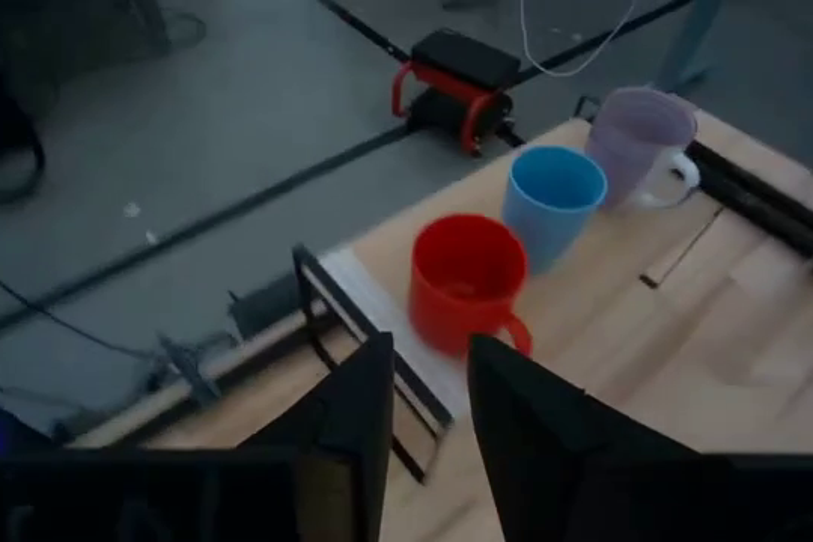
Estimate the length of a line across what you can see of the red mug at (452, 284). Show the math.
True span ≈ 8.4 cm
Endpoints: (409, 286), (522, 283)
Span in the image = √((522 − 409)² + (286 − 283)²) = 113 px
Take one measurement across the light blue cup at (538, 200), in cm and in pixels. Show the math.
True span ≈ 7.4 cm
Endpoints: (509, 180), (580, 229)
Span in the image = √((580 − 509)² + (229 − 180)²) = 86 px
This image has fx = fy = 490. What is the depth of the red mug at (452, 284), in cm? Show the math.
Depth = focal length × true span ÷ span in the image = 490 × 8.4 ÷ 113 = 36.4 cm
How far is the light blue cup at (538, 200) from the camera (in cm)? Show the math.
Depth = focal length × true span ÷ span in the image = 490 × 7.4 ÷ 86 = 42.2 cm
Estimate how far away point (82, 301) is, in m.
1.502
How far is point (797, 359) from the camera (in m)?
0.585
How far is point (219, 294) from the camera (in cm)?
154.1
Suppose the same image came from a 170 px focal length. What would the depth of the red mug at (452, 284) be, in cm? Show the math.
Depth = focal length × true span ÷ span in the image = 170 × 8.4 ÷ 113 = 12.6 cm
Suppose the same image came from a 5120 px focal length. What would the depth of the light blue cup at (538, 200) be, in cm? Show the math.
Depth = focal length × true span ÷ span in the image = 5120 × 7.4 ÷ 86 = 440.6 cm
